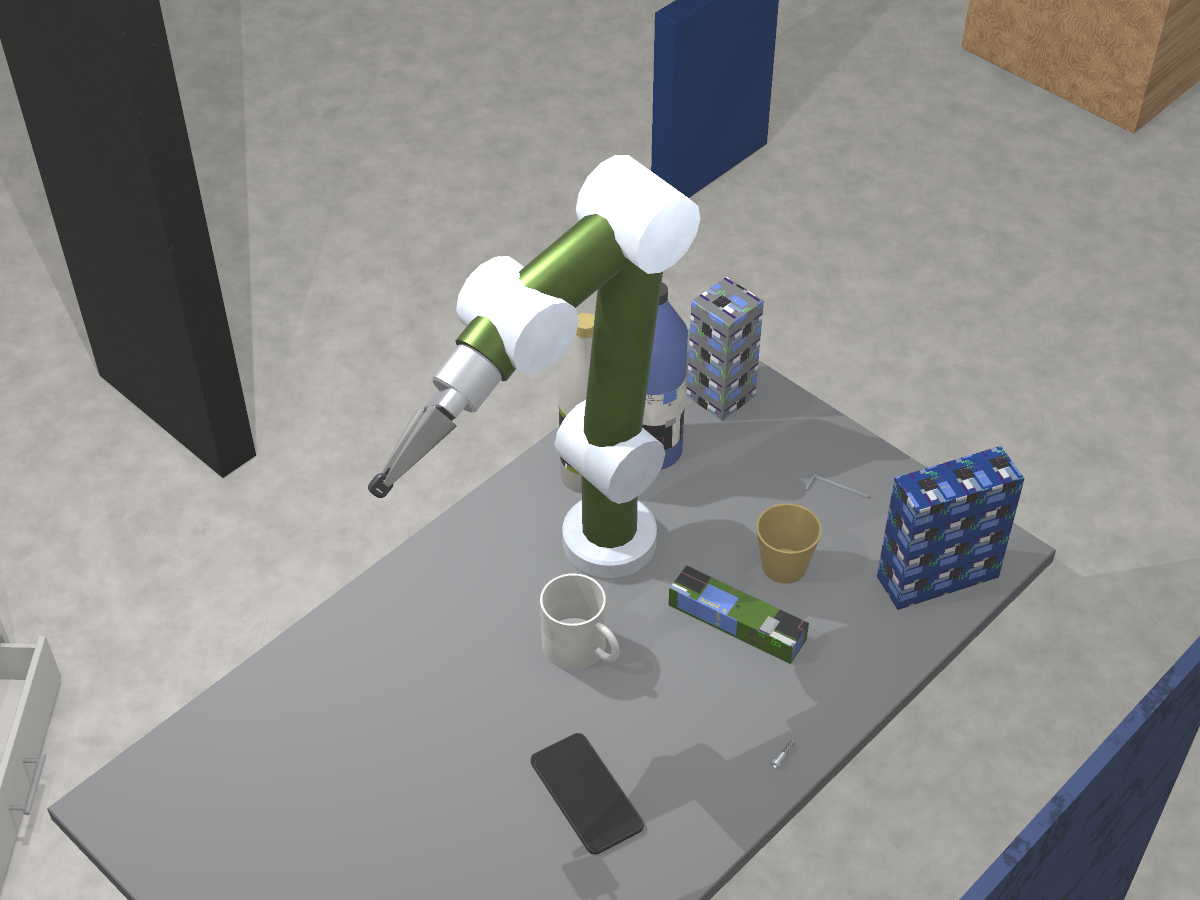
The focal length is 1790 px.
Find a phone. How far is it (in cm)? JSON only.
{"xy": [587, 793], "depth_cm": 220.1}
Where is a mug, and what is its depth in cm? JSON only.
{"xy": [575, 608], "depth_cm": 237.2}
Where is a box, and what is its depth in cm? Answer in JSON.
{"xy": [724, 348], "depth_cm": 253.0}
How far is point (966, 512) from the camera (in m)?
2.293
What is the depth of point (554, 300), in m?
2.057
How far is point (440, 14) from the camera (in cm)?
451.2
